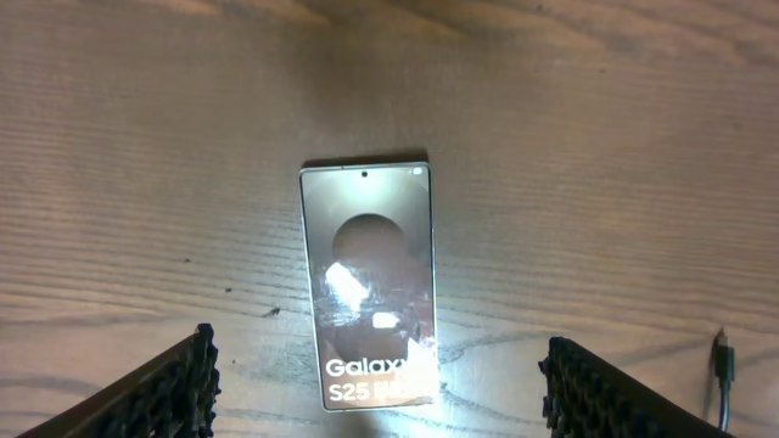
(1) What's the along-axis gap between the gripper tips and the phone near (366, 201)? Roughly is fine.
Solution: ~14 cm
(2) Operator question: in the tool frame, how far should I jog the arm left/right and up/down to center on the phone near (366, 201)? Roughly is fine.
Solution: 1 cm left and 2 cm down
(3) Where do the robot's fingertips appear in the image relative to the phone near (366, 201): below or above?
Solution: below
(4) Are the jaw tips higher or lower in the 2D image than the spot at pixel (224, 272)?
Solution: lower
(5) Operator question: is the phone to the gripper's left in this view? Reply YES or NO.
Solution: YES
